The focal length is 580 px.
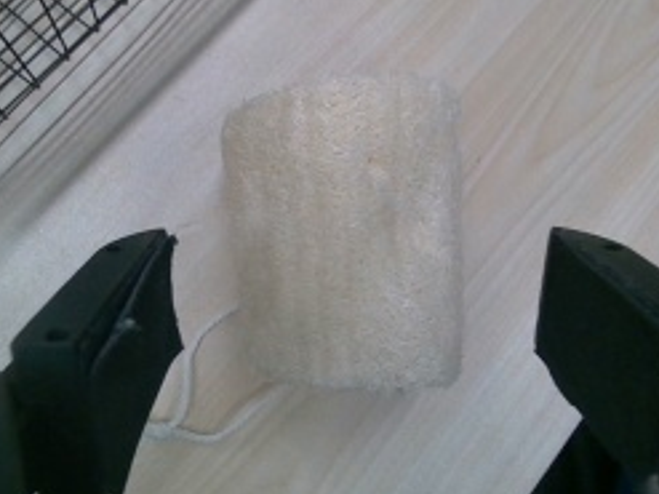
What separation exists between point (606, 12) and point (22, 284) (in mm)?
235

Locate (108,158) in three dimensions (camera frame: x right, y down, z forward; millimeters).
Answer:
(-71, -28, 182)

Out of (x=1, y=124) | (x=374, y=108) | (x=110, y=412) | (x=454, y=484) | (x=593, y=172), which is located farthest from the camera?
(x=593, y=172)

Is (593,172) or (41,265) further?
(593,172)

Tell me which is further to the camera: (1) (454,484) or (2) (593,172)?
(2) (593,172)

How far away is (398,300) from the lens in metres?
0.140

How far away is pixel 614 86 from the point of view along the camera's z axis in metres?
0.227

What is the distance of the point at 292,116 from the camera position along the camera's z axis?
0.135 meters

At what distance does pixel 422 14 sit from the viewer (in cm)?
21.2

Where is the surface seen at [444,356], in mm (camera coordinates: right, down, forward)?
(29, 27, 147)

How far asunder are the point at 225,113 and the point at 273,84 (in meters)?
0.020

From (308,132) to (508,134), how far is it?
0.109m

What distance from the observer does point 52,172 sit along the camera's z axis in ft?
0.584

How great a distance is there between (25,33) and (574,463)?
284 millimetres

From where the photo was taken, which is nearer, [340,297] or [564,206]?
[340,297]

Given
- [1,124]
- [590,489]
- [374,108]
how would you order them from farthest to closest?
[590,489], [1,124], [374,108]

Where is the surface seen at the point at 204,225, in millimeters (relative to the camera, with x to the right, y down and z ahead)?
(-41, -7, 188)

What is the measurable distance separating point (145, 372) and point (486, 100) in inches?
6.73

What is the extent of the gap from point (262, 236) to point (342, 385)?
0.136ft

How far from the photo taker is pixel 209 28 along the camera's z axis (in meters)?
0.193

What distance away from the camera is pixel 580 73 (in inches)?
8.84

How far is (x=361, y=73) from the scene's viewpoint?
205 mm

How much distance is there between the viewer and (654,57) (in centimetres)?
23.2
